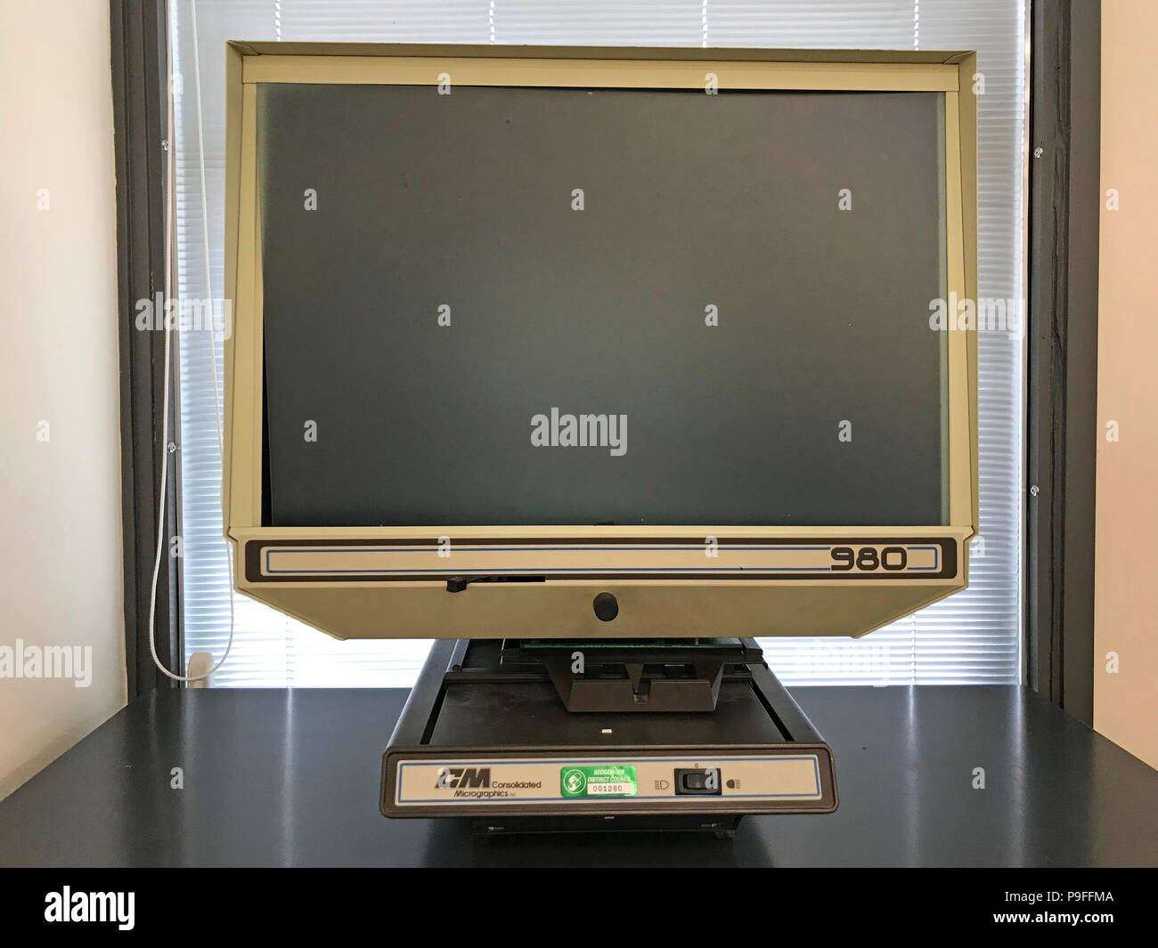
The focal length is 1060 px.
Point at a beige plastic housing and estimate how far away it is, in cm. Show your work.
Position in the image: (593, 558)
Edges: (228, 401), (975, 413)
Apparent span = √((975 - 228)² + (413 - 401)²) = 747 px
Real span ≈ 49.9 cm
Depth = focal length × real span / apparent span = 1060 × 49.9 / 747 = 70.8 cm
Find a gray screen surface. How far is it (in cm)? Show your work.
Position in the image: (601, 307)
Edges: (267, 297), (944, 335)
Apparent span = √((944 - 267)² + (335 - 297)²) = 678 px
Real span ≈ 45.3 cm
Depth = focal length × real span / apparent span = 1060 × 45.3 / 678 = 70.8 cm
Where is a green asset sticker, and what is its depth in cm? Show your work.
Position in the image: (598, 781)
Edges: (559, 781), (635, 781)
Apparent span = 635 - 559 = 76 px
Real span ≈ 4.4 cm
Depth = focal length × real span / apparent span = 1060 × 4.4 / 76 = 61.4 cm
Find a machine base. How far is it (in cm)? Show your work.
Position in the image: (599, 757)
Edges: (390, 740), (832, 760)
Apparent span = √((832 - 390)² + (760 - 740)²) = 442 px
Real span ≈ 26.2 cm
Depth = focal length × real span / apparent span = 1060 × 26.2 / 442 = 62.8 cm
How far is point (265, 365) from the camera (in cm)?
70.3
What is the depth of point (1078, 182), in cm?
95.4
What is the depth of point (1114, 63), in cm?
93.7
